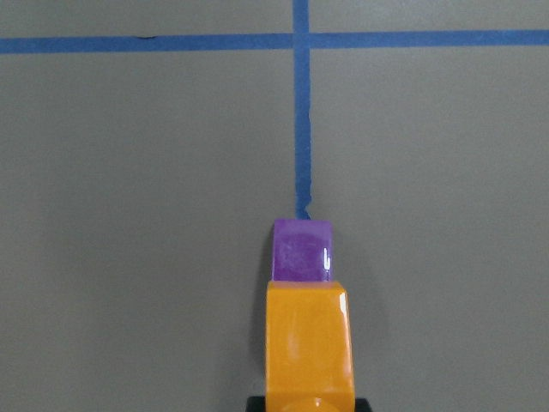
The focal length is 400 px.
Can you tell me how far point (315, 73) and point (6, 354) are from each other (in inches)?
9.61

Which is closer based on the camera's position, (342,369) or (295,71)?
(342,369)

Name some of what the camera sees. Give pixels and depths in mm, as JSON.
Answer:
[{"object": "orange trapezoid", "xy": [309, 344], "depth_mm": 147}, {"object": "purple brick", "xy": [302, 251], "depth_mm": 199}]

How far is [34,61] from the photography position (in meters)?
0.24

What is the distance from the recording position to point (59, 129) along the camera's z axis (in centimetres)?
23.7

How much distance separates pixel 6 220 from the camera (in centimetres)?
23.4

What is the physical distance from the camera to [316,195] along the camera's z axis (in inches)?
9.20

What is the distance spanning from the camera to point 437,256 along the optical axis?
9.08 inches

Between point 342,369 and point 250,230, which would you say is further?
point 250,230

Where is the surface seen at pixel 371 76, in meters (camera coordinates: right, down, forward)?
(0.057, -0.077, 0.238)

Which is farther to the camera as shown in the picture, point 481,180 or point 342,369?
point 481,180

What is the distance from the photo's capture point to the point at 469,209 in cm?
23.3

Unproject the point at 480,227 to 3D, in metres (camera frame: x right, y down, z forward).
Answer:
(0.120, 0.014, 0.232)

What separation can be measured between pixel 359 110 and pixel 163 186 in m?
0.12

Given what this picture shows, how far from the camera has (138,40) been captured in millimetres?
241

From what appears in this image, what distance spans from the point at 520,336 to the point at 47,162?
0.29 meters

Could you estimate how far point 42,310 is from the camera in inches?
9.04

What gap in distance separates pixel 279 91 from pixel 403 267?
5.01 inches
